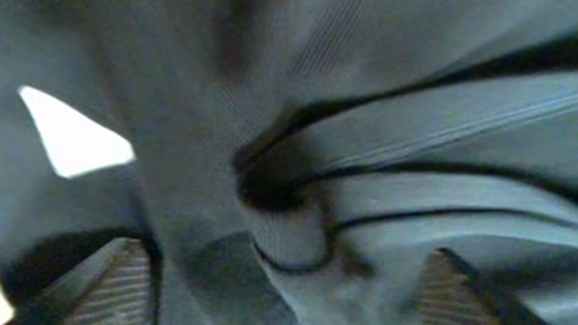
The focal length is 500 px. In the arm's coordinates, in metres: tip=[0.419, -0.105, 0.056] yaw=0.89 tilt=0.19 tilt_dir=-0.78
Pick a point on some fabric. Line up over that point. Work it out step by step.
Fabric: at (547, 40)
Spot straight below the gripper: (283, 215)
Offset right in the image ~ 0.055 m
Offset up in the image ~ 0.029 m
Image right, in the arm's axes = (cos(yaw), sin(yaw)) = (cos(0.89), sin(0.89)) = (0.629, 0.777)
Image up, in the arm's axes = (-sin(yaw), cos(yaw)) = (-0.777, 0.629)
Move = offset right * image right + offset up * image up = 0.055 * (0.629, 0.777) + 0.029 * (-0.777, 0.629) = (0.012, 0.061) m
Goal = tip + move = (0.419, -0.105) + (0.012, 0.061) = (0.431, -0.044) m
Length of the move = sqrt(0.012**2 + 0.061**2) = 0.062 m
Lined up before the move (within 0.02 m)? 0.062 >= 0.02, so no
